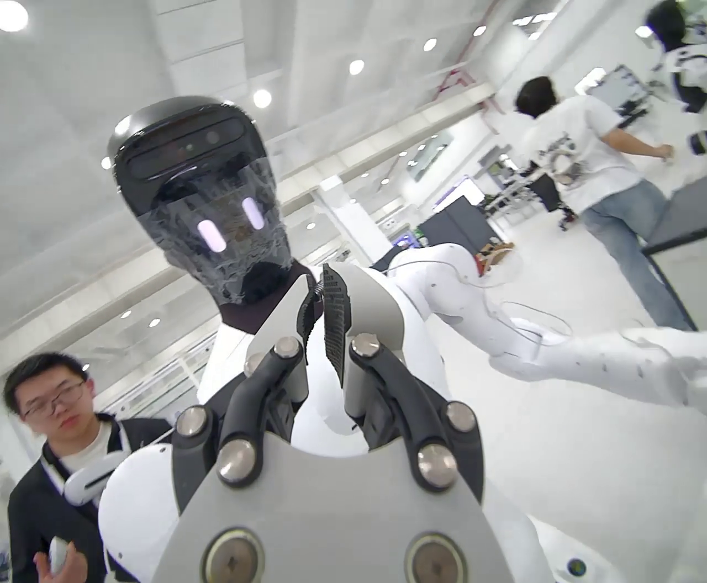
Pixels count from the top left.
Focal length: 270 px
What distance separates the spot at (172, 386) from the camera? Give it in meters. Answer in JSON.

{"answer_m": 4.56}

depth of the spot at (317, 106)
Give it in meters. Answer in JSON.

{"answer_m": 3.86}

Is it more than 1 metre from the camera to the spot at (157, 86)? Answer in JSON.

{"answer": true}

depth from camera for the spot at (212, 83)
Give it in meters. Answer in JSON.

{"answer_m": 2.71}

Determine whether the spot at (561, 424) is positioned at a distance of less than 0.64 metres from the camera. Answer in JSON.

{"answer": false}

